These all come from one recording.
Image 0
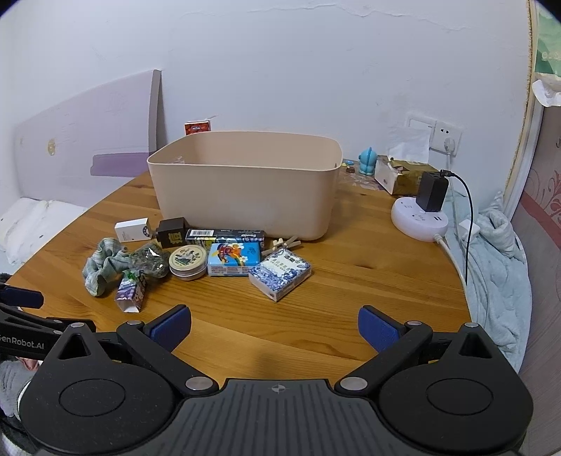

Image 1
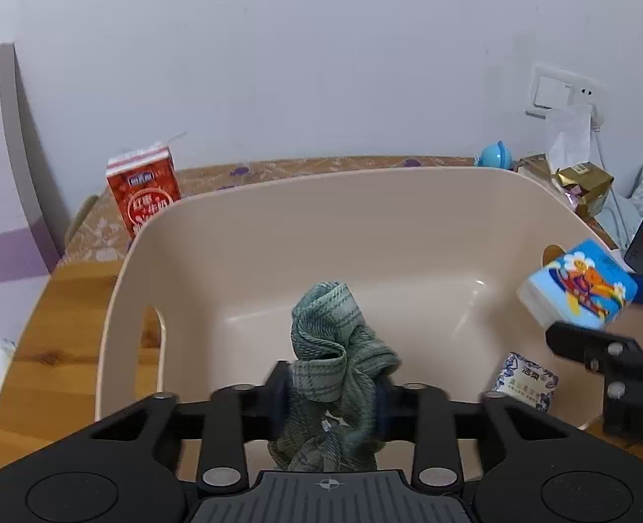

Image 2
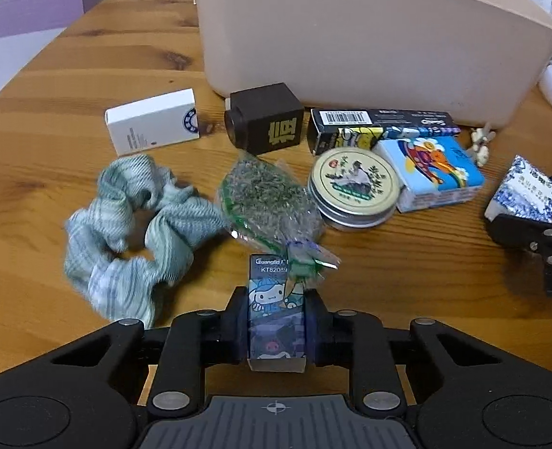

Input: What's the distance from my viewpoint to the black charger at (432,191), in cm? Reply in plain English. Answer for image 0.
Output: The z-distance from the camera to the black charger at (432,191) is 39.6 cm.
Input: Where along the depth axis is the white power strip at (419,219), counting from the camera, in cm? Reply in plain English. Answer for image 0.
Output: The z-distance from the camera to the white power strip at (419,219) is 40.0 cm.
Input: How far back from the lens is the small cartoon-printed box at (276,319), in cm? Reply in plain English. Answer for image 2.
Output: In camera coordinates, the small cartoon-printed box at (276,319) has a depth of 12.2 cm.
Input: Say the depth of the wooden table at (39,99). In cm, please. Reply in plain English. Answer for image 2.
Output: Looking through the camera, the wooden table at (39,99) is about 26.2 cm away.
